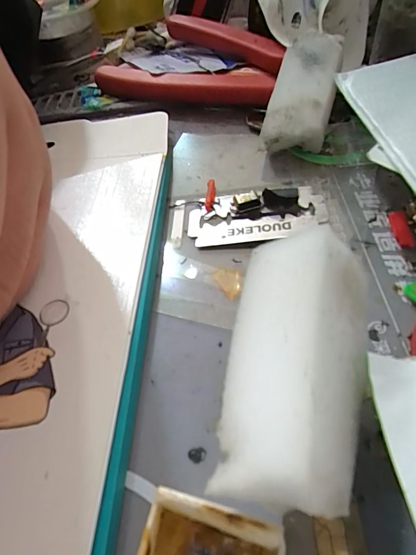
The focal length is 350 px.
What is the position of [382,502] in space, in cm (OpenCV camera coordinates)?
(3.3, 4.3, 6.6)

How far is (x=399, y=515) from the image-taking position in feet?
0.21

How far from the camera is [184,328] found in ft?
0.30

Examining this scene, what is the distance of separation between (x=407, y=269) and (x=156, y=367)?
0.236 ft

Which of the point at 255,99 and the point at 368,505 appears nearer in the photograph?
the point at 368,505

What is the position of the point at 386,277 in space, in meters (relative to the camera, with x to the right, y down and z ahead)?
(0.048, 0.000, 0.094)

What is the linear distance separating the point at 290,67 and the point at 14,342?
129 millimetres

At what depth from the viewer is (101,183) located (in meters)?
0.13

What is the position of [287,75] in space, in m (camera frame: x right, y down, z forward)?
(0.029, -0.074, 0.127)

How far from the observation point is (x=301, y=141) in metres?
0.12

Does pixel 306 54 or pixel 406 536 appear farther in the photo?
pixel 306 54

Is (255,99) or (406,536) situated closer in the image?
(406,536)

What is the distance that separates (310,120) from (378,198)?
34mm

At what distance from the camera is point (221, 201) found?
0.12m

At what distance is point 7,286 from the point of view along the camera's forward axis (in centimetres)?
6.9

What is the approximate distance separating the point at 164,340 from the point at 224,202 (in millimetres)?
51

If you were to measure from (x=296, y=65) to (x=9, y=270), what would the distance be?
4.74 inches

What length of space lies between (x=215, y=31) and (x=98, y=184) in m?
0.11

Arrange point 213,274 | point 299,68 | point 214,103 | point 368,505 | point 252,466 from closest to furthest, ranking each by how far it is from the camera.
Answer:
1. point 252,466
2. point 368,505
3. point 213,274
4. point 299,68
5. point 214,103

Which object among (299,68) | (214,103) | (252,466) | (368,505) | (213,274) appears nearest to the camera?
(252,466)

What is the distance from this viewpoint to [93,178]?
126 mm

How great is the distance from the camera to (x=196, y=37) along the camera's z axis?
0.614 ft

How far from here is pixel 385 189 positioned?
0.374 feet
